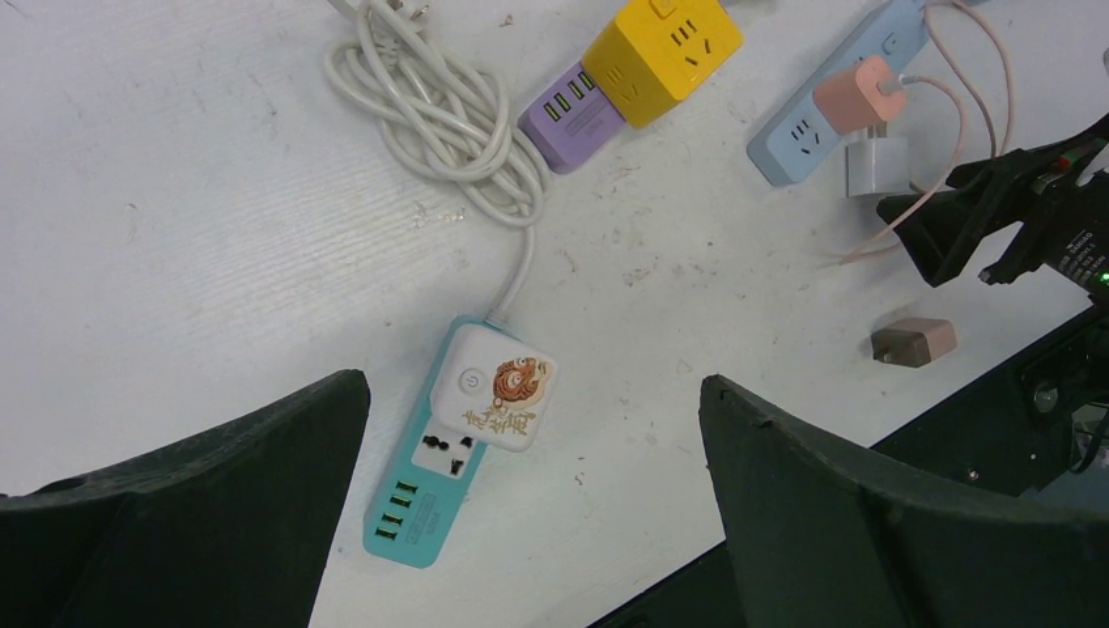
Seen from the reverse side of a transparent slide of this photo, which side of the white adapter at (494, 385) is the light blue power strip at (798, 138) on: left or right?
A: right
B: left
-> B
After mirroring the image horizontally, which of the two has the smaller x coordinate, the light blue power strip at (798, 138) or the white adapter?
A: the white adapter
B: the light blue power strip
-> B
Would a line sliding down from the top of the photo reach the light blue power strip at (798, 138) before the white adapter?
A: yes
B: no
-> A
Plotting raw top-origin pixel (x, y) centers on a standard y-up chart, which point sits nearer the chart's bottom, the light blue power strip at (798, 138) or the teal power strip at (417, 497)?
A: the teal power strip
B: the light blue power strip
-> B
